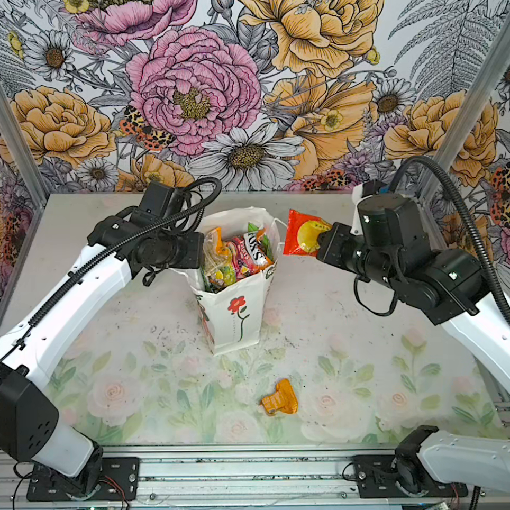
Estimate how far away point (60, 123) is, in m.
1.07
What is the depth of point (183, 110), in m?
1.04
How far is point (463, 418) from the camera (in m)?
0.83
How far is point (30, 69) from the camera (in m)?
0.96
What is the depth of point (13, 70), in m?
0.95
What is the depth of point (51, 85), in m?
0.99
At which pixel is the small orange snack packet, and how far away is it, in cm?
(283, 400), 83.8 cm
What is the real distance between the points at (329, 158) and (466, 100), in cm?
36.6
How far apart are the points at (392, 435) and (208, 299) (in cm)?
47.6
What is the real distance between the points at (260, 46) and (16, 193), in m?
0.76
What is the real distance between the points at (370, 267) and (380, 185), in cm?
14.0
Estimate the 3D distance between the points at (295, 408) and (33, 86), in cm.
95.8
